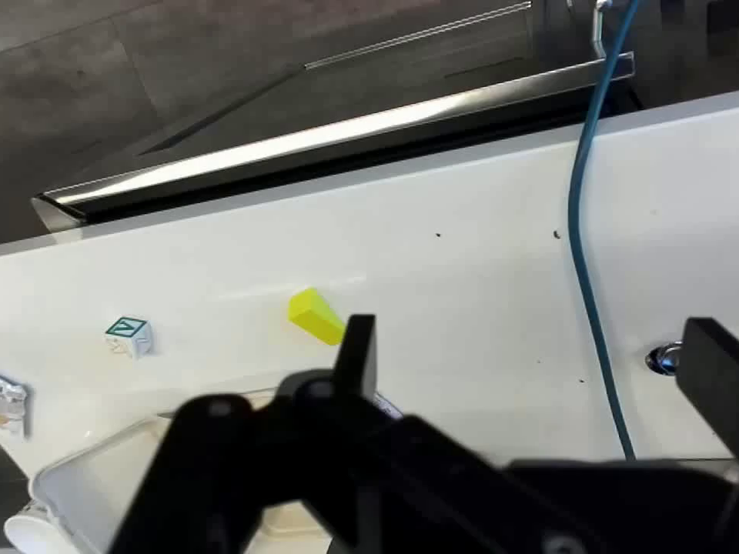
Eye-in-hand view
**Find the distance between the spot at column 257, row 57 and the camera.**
130.3 centimeters

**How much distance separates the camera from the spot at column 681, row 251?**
42.9 centimeters

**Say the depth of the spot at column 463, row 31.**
112.5 centimeters

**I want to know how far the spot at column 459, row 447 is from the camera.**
9.0 centimeters

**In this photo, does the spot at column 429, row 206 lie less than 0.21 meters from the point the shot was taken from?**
no

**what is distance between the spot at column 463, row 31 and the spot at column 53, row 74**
101.1 centimeters

